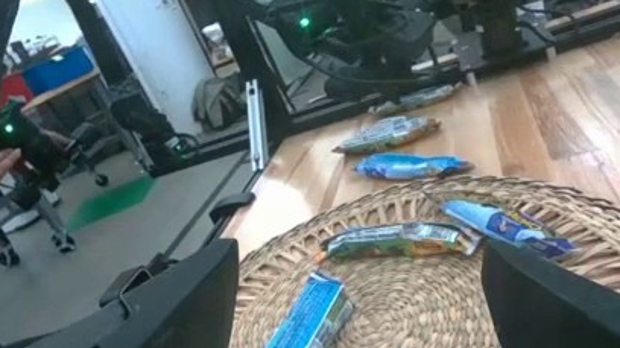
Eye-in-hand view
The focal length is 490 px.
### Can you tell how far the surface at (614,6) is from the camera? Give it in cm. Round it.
71 cm, roughly.

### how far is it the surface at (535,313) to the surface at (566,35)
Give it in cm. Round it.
Approximately 70 cm.

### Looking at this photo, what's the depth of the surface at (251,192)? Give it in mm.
The surface at (251,192) sits about 632 mm away.

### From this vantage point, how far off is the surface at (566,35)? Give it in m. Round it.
It's roughly 0.67 m from the lens.

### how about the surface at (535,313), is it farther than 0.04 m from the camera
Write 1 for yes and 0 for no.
1

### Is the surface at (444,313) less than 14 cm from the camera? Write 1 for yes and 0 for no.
0

